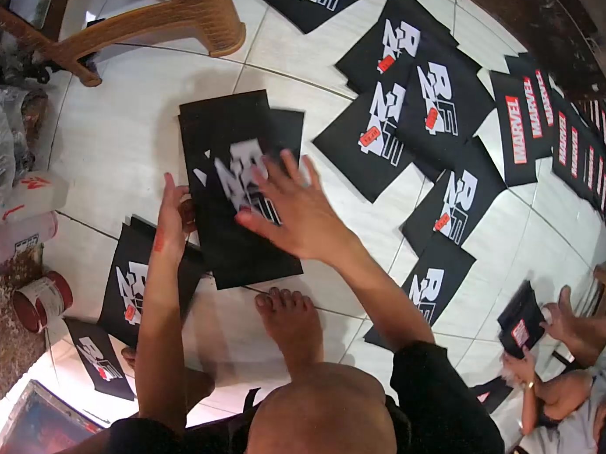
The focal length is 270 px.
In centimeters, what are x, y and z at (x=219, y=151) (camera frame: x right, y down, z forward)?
(-14.2, -13.0, 43.8)

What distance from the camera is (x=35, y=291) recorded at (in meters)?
0.35

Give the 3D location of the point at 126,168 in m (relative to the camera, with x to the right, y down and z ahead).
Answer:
(-0.331, -0.111, 0.424)

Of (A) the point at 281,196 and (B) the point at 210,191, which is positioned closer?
(A) the point at 281,196

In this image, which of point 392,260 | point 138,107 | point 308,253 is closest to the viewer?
point 308,253

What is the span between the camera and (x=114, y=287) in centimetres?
45.7

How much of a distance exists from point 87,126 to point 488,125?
0.87m

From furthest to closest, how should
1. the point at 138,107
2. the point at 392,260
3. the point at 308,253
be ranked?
1. the point at 392,260
2. the point at 138,107
3. the point at 308,253

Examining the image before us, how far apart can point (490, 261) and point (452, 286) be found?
13.4cm

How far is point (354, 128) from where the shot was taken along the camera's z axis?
459 millimetres

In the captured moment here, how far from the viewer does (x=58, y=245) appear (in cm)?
42.7

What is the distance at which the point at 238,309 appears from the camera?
0.51m

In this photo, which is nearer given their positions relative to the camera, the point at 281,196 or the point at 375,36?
the point at 281,196

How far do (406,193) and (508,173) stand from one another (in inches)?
12.47

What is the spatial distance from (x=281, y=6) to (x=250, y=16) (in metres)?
0.07

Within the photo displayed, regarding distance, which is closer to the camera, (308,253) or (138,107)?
(308,253)

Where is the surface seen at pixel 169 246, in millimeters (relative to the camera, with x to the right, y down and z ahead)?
(-189, 29, 350)

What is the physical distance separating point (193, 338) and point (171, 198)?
31.6cm

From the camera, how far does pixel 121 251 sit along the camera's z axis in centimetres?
44.2

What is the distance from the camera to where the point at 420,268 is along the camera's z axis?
1.761 feet

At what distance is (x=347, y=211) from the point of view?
48.9cm

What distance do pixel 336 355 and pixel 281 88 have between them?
56.1 cm

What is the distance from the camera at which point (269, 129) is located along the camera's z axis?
44.1 cm
